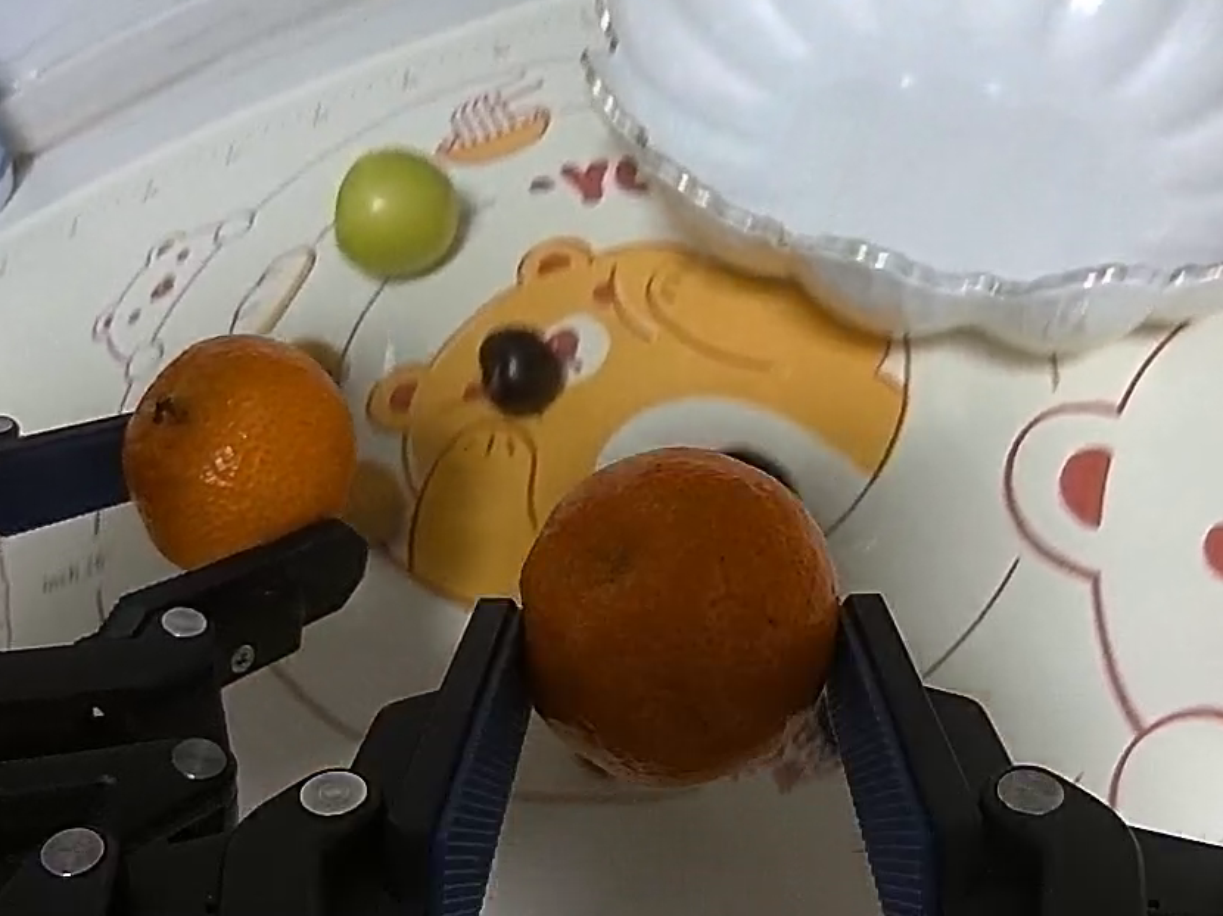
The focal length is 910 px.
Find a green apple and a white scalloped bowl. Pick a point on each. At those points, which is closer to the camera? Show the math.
Green apple: at (397, 202), depth ~ 30.9 cm
White scalloped bowl: at (921, 102), depth ~ 36.5 cm
Compare the depths: 30.9 < 36.5
Closer to the camera: green apple
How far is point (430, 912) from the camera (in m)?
0.066
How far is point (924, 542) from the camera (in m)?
0.247
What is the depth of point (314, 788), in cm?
7.5
